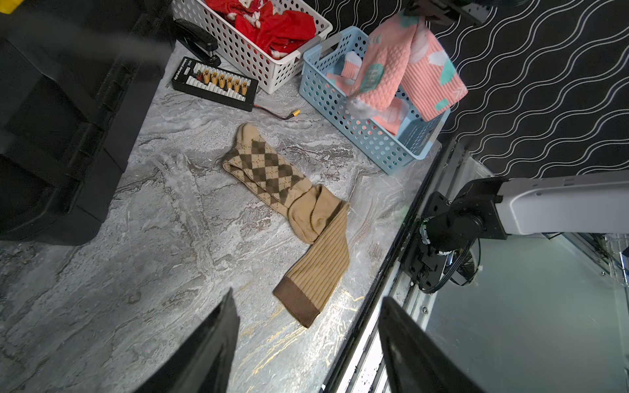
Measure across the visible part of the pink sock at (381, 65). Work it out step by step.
Real span ≈ 7.2 cm
Endpoints: (363, 59), (404, 73)
Apparent span = √((404 - 363)² + (73 - 59)²) = 43 px
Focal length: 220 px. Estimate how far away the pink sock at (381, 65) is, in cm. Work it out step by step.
Distance from the camera = focal length · real span / apparent span = 220 · 7.2 / 43 = 36.8 cm
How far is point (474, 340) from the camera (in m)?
0.369
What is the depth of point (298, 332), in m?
0.303
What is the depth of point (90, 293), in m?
0.256
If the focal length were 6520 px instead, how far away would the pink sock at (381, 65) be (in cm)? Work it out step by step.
Distance from the camera = focal length · real span / apparent span = 6520 · 7.2 / 43 = 1091.7 cm
